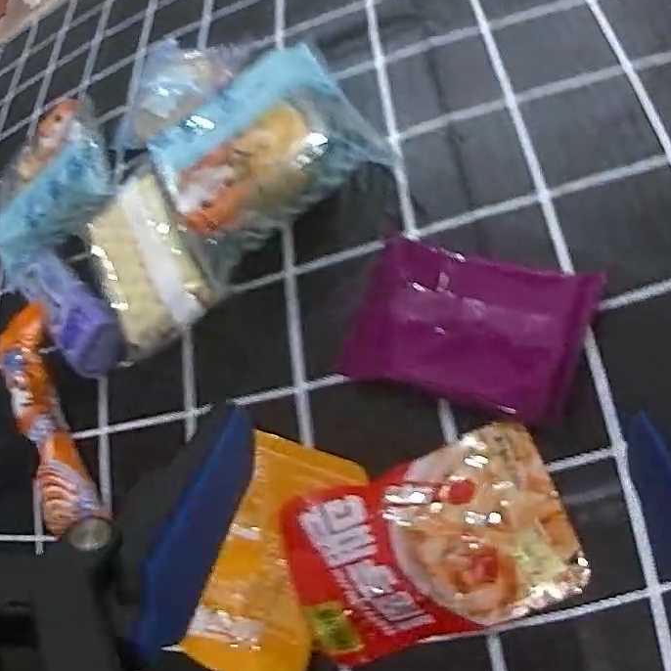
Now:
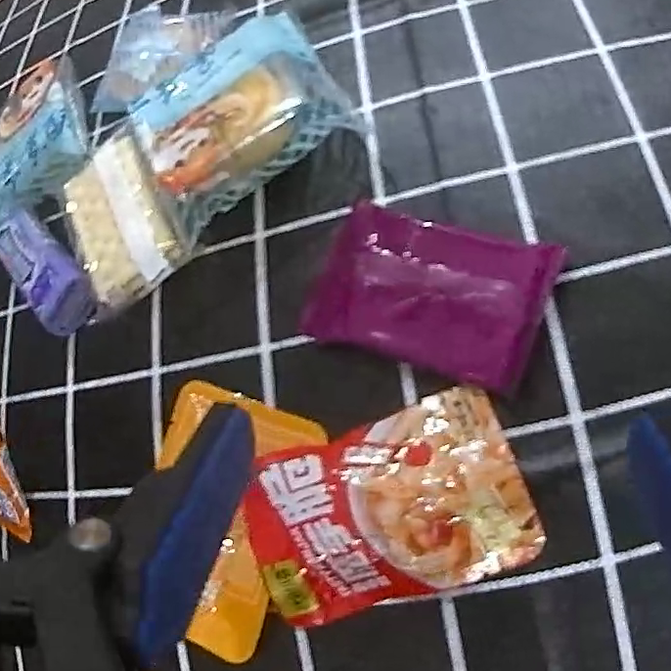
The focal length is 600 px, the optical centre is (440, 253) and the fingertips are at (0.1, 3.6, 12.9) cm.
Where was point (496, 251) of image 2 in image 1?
[532, 282]
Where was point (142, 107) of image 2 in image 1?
[164, 146]
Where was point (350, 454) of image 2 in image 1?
[391, 494]
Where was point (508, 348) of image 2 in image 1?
[548, 381]
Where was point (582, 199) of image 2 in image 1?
[616, 224]
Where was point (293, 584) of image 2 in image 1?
[337, 624]
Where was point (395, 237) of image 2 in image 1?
[429, 271]
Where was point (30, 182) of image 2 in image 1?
[54, 223]
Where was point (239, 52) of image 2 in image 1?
[260, 86]
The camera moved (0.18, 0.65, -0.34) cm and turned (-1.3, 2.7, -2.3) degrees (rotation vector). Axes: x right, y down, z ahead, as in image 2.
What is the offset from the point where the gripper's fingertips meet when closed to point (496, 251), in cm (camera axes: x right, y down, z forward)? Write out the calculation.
Same point in image 1: (532, 282)
Lens distortion: small
Corrected for the turn = (532, 282) rotated by (1.3, -2.7, 2.3) degrees = (502, 271)
Disparity in y = 271 - 251 = 20 px
Pixels from centre = 271 - 253 = 18 px
Depth = (focal length * move down - pixels from centre * move ahead) / disparity = (600 * 0.65 - 18 * (-0.34)) / 20 = (390 - (-6.12)) / 20 = 396.12 / 20 = 19.8 cm
Right of the camera = (x - centre x) * depth / focal length = (496 - 440) * 19.8 / 600 = 1.8 cm
Down from the camera = (y - centre y) * depth / focal length = (251 - 253) * 19.8 / 600 = -0.1 cm
Offset = (right, down, depth) - fingertips = (1.8, -0.1, 19.8) - (0.1, 3.6, 12.9) = (1.7, -3.7, 6.9) cm
Between the fingers? no
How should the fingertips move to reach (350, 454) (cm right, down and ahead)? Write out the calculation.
Same point in image 1: (391, 494)
Lens distortion: too large to triangulate
Depth by eye ≈ 17.6 cm
Right of the camera ≈ -2.8 cm
Down from the camera ≈ 6.2 cm
Offset = (right, down, depth) - fingertips = (-2.8, 6.2, 17.6) - (0.1, 3.6, 12.9) = (-2.9, 2.6, 4.7) cm
Between the fingers? no
